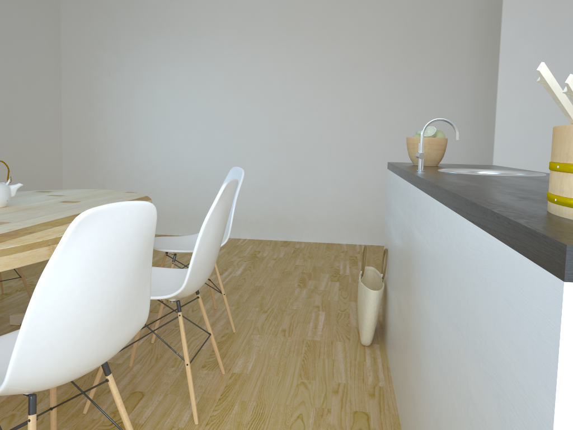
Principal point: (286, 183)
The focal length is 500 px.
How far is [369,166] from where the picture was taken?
5116 millimetres

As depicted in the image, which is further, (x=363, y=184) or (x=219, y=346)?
(x=363, y=184)

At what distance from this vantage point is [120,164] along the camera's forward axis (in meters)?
5.45

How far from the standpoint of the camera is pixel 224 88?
524 cm

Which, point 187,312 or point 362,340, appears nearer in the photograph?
point 362,340

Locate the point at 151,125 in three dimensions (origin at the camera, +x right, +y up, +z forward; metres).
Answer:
(-1.46, 0.63, 5.37)

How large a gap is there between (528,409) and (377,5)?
4.87 metres

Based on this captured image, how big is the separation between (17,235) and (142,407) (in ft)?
2.77

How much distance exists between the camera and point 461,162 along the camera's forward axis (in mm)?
5002

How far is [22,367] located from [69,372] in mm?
134

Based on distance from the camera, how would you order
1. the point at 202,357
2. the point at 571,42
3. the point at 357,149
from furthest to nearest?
the point at 357,149, the point at 571,42, the point at 202,357

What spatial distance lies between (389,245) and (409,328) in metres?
0.93

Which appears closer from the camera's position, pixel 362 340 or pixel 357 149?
pixel 362 340

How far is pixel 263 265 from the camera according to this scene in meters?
4.21

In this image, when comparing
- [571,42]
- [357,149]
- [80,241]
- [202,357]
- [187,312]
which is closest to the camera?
[80,241]

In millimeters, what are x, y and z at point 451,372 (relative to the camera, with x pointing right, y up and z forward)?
(348, -399, 1047)

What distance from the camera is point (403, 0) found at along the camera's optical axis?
494cm

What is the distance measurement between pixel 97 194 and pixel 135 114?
2.75m

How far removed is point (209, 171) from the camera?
17.5ft

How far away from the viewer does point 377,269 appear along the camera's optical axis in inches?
165

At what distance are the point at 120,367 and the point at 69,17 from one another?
4.39 metres

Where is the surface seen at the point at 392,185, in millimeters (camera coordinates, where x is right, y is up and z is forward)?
(544, -7, 2538)

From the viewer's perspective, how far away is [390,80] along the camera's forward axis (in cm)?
502
